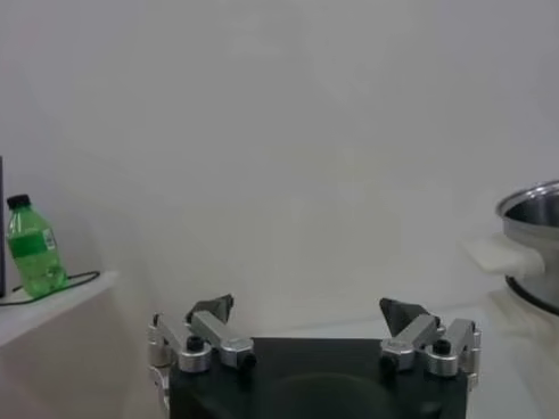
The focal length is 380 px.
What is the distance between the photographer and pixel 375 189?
0.654m

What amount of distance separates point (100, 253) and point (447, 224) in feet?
2.363

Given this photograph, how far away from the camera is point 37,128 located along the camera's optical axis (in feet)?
2.692

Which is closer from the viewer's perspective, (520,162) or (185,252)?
(520,162)

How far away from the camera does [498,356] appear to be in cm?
48.5

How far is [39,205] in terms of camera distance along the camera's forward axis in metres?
0.859

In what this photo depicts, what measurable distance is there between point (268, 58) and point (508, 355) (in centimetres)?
59.1

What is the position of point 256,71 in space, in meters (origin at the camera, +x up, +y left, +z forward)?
(0.247, 0.040, 0.672)

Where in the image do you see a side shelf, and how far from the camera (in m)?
[31,310], 0.548 m

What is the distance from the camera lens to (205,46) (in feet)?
2.258

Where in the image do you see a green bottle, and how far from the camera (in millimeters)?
(35,244), 606 millimeters

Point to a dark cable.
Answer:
[89, 274]

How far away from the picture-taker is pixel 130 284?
837 millimetres

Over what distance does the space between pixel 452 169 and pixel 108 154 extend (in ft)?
2.185

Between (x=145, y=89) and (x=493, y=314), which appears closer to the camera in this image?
(x=493, y=314)

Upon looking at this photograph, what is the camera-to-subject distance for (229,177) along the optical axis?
2.375ft

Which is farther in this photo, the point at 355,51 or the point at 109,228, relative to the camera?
the point at 109,228

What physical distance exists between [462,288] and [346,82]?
0.412m

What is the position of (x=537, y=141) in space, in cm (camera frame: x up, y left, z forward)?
(10.7, -40.8, 57.1)

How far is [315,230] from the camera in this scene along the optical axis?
0.697 metres
